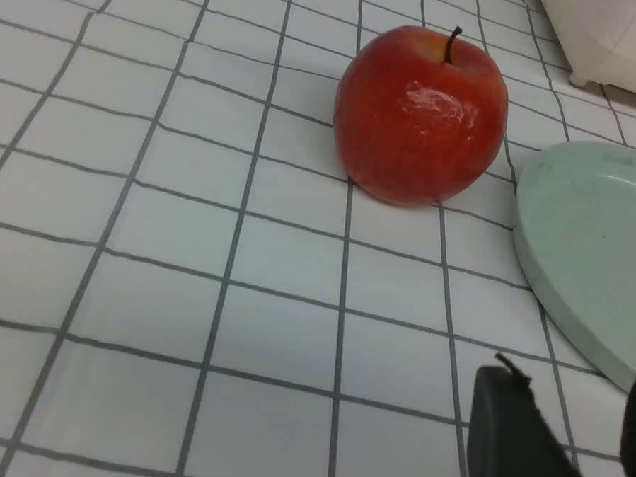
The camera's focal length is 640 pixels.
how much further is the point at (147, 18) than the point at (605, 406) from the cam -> roughly 97 millimeters
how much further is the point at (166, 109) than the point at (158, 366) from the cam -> roughly 94 millimeters
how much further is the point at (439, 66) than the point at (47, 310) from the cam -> roughly 50 millimeters
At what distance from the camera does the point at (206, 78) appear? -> roughly 332 millimeters
